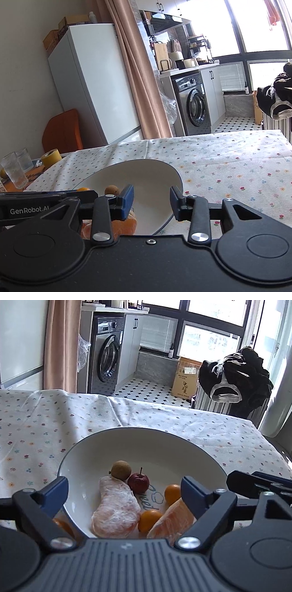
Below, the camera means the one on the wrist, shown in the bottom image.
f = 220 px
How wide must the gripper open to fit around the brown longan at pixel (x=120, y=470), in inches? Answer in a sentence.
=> The real width of the brown longan at pixel (x=120, y=470) is roughly 1.0 in.
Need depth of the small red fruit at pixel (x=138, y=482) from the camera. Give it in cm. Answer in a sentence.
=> The estimated depth of the small red fruit at pixel (x=138, y=482) from the camera is 24.9 cm.
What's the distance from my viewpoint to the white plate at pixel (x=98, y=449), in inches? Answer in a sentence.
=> The camera sees the white plate at pixel (x=98, y=449) at a depth of 11.2 in.
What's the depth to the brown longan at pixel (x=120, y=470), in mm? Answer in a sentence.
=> Seen from the camera, the brown longan at pixel (x=120, y=470) lies at a depth of 260 mm.
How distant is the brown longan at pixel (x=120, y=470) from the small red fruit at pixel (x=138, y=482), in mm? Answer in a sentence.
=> As the crow flies, the small red fruit at pixel (x=138, y=482) to the brown longan at pixel (x=120, y=470) is 27 mm.
